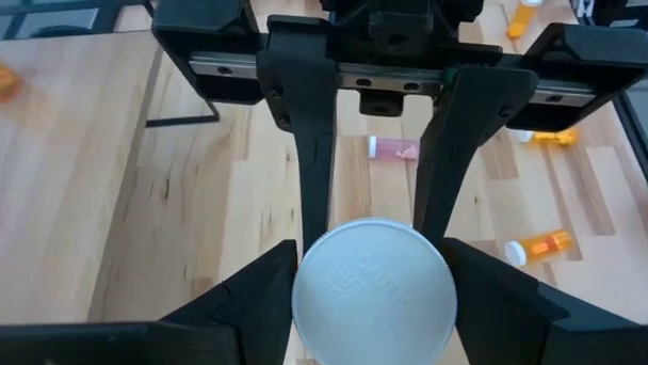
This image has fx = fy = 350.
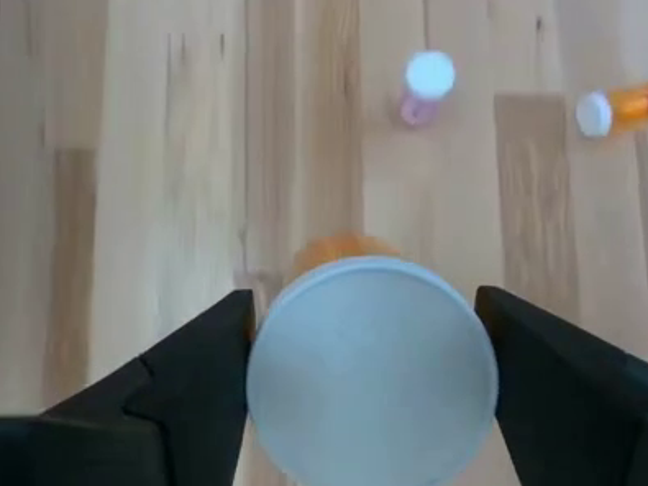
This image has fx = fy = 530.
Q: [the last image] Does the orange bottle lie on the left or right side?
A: right
